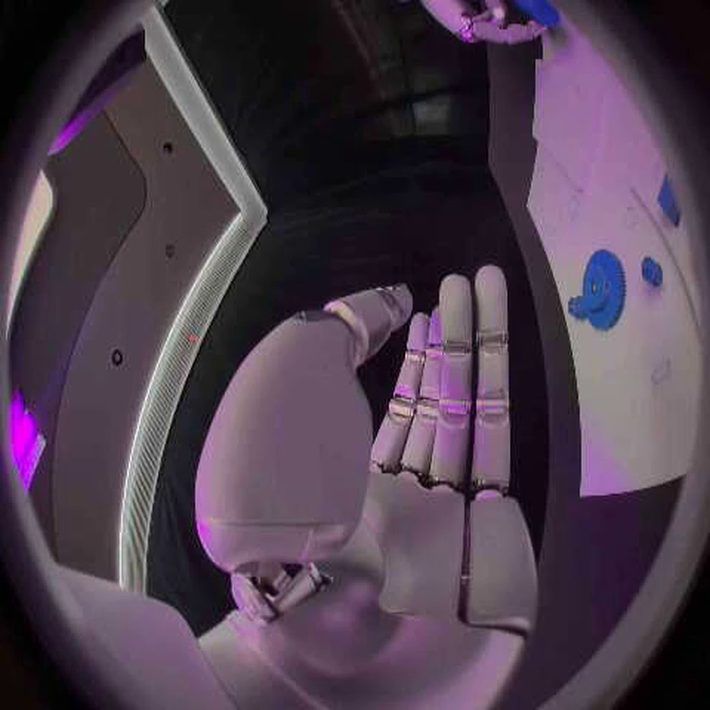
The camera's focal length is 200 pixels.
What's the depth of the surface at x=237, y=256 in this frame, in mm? 1509 mm.
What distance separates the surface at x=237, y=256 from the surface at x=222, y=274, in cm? 18.6 cm.
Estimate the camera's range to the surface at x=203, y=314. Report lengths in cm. 133.8 cm.
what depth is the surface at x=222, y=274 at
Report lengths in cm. 143.1 cm.
